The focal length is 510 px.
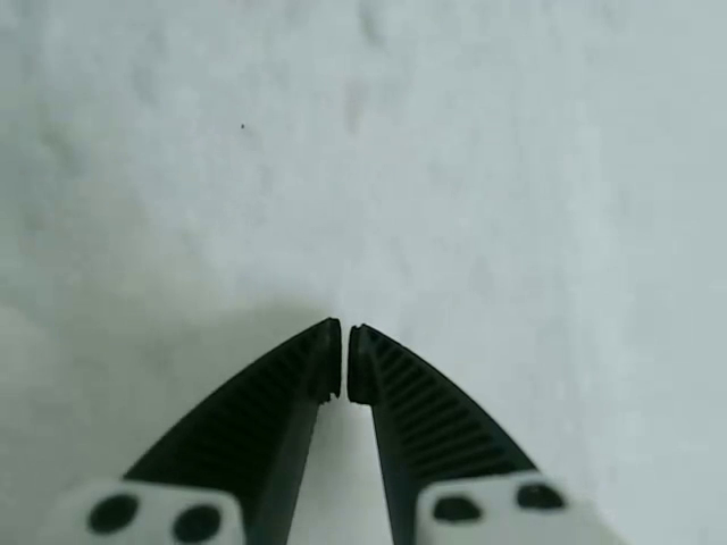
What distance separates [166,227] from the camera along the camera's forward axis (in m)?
0.143

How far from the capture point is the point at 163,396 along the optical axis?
0.141 metres

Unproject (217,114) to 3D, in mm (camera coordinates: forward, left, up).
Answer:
(143, 39, 42)

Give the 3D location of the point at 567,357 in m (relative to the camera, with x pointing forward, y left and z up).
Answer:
(0.140, -0.057, -0.025)

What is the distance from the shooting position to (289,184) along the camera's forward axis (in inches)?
5.62

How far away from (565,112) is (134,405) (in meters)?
0.142

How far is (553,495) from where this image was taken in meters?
0.077

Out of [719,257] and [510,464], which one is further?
[719,257]

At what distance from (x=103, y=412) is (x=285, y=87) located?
4.01 inches

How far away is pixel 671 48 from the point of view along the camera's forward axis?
0.471 feet

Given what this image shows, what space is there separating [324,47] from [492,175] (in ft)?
0.192

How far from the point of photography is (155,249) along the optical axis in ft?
0.468

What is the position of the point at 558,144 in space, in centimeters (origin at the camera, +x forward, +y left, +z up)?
(14.2, -5.5, 3.3)

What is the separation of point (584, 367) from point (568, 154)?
5.8 centimetres

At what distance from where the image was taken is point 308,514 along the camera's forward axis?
0.137 meters

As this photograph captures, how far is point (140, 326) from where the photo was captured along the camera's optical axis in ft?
0.466

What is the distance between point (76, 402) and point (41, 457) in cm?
1.7

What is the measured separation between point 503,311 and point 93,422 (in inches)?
4.54

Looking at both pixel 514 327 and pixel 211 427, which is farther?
pixel 514 327

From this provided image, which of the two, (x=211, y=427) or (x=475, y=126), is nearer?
(x=211, y=427)

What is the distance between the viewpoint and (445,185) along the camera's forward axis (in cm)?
14.2
